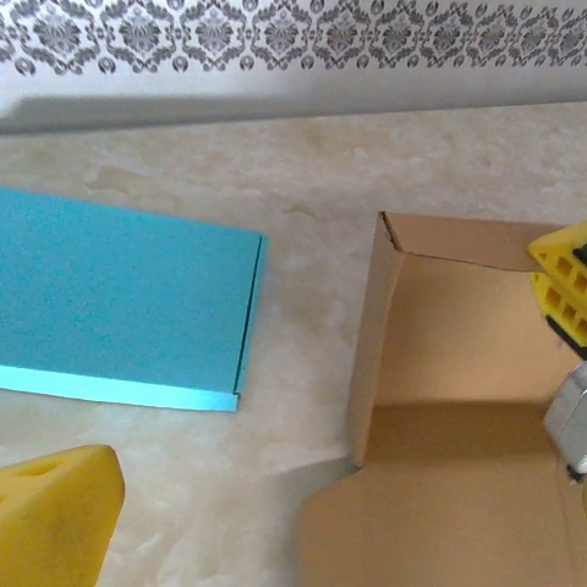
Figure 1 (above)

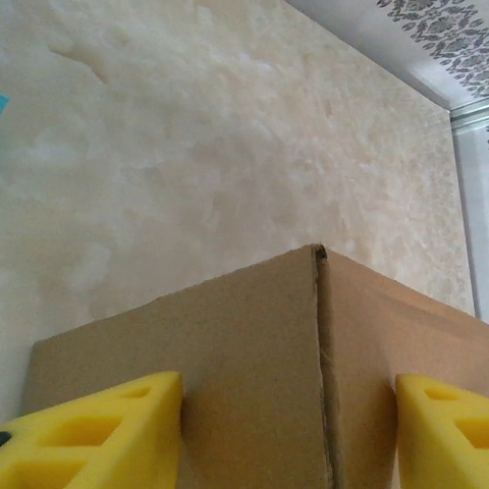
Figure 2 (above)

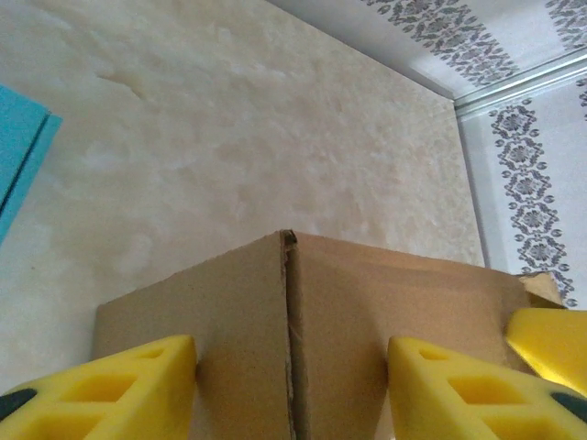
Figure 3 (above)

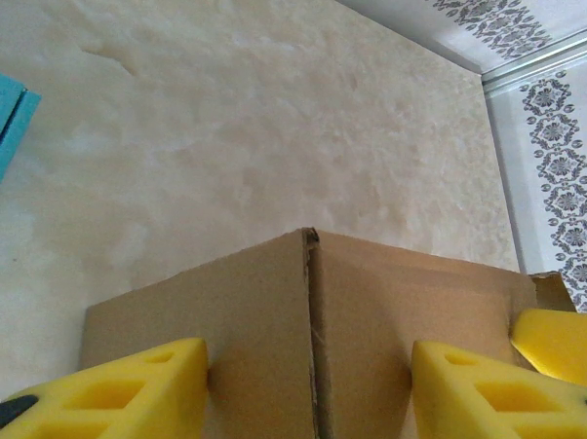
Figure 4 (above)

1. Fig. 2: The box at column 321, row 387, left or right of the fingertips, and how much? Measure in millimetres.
right: 6
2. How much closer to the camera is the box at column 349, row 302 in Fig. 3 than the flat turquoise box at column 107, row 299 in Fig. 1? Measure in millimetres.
225
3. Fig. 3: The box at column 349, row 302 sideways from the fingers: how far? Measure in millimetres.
right: 14
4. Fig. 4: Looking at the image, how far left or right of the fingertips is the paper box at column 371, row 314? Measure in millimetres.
right: 14
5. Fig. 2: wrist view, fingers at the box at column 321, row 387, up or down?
up
